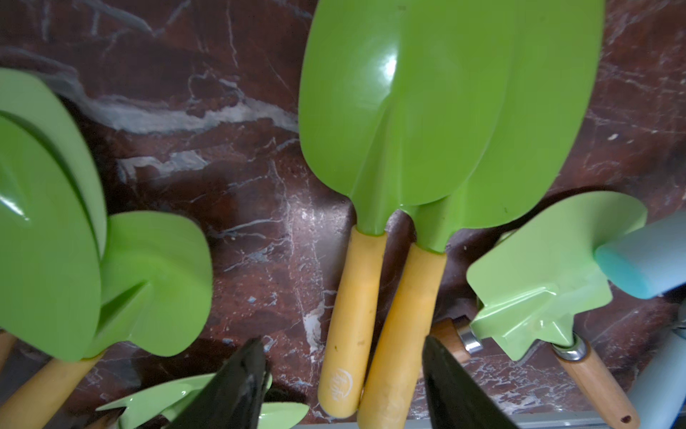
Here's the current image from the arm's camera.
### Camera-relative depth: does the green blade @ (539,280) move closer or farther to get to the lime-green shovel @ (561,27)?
closer

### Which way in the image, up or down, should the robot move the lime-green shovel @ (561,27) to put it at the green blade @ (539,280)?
down

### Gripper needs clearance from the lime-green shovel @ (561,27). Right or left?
left

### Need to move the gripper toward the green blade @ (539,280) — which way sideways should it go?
right

